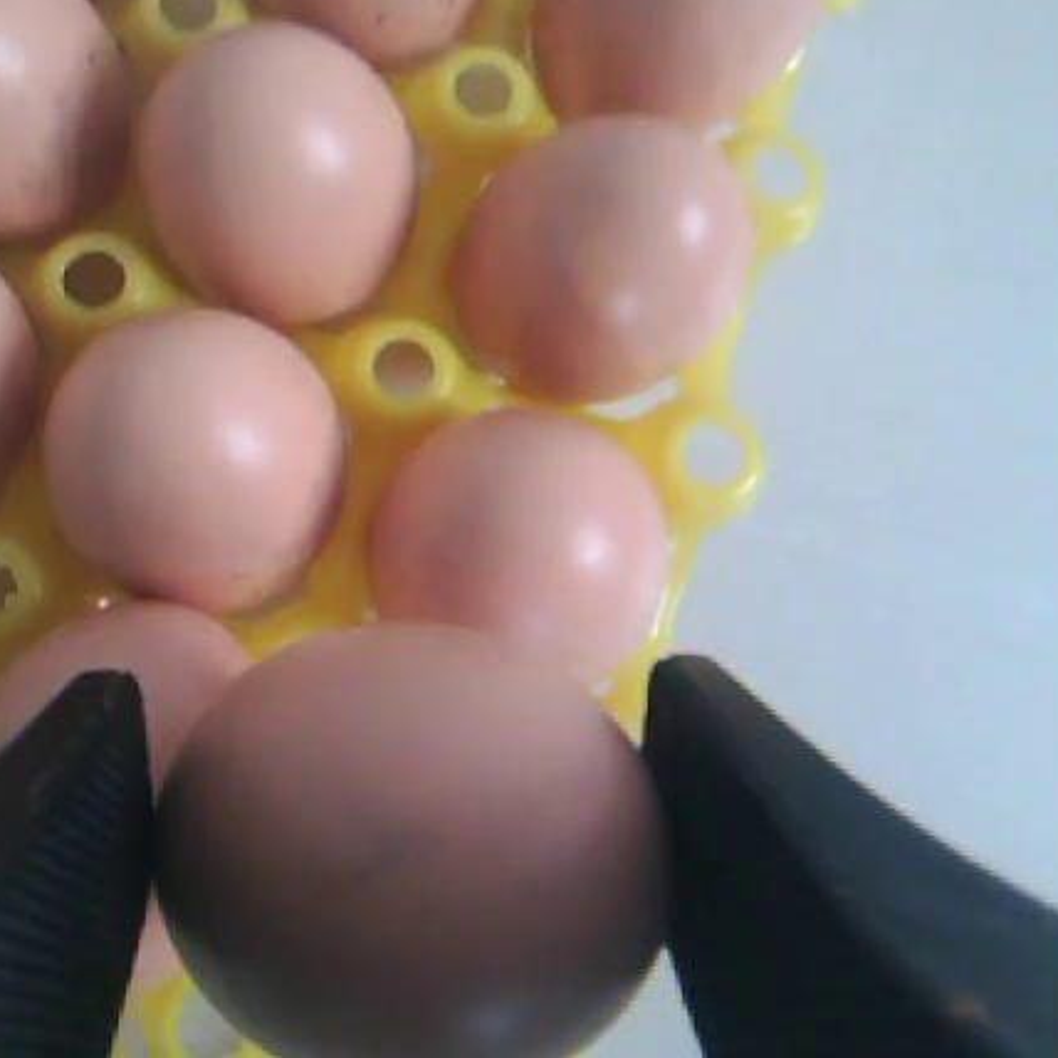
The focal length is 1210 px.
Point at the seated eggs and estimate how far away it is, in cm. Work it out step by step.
Pixel: (196, 451)
Edges: (47, 414), (339, 498)
Size in the image = √((339 − 47)² + (498 − 414)²) = 304 px
Real size ≈ 4.2 cm
Depth = focal length × real size ÷ size in the image = 1210 × 4.2 ÷ 304 = 16.7 cm
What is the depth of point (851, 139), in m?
0.247
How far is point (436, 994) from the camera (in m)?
0.081
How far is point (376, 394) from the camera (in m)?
0.183
